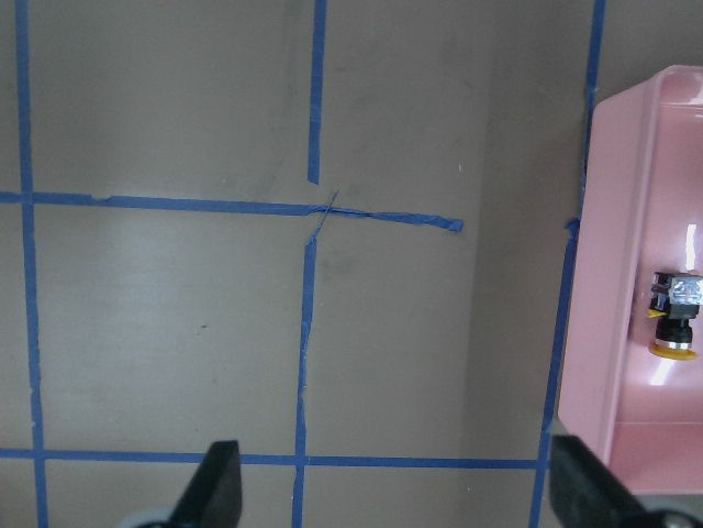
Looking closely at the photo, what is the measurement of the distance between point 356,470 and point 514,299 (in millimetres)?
222

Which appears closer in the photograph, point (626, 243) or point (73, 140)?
point (626, 243)

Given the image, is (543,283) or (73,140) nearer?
(73,140)

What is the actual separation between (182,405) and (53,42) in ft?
1.079

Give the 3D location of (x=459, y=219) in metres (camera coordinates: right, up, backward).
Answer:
(0.095, 0.041, -0.455)

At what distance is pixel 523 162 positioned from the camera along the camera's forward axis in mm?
448

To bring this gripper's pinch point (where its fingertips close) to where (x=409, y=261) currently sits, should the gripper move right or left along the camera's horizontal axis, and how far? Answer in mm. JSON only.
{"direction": "right", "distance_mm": 38}

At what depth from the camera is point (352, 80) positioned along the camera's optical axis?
1.410ft

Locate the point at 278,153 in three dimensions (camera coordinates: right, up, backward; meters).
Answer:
(-0.064, 0.096, -0.438)

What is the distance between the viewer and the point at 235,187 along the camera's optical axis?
0.441 metres

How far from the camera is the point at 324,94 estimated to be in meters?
0.431

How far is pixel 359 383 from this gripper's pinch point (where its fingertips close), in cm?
32.1

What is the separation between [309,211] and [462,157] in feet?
0.467

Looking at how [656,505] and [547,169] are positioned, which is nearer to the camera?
[547,169]

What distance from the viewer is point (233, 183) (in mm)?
440

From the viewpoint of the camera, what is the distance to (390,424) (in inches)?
19.13

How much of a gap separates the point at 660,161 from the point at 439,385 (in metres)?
0.283

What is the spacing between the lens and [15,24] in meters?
0.410

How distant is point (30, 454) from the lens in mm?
475

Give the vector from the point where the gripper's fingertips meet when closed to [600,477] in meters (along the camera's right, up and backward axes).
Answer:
(0.046, 0.008, 0.042)

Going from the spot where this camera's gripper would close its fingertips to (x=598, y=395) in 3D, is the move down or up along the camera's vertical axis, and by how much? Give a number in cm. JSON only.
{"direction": "down", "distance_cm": 4.6}

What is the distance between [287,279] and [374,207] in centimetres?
10.1

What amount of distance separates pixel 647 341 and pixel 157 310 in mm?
456

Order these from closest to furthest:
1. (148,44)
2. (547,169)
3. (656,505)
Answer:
(148,44), (547,169), (656,505)

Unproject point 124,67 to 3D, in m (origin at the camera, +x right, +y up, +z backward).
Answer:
(-0.188, 0.163, -0.420)

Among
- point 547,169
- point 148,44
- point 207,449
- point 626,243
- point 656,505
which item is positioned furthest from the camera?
point 656,505

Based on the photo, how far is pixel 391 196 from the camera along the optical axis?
448 mm
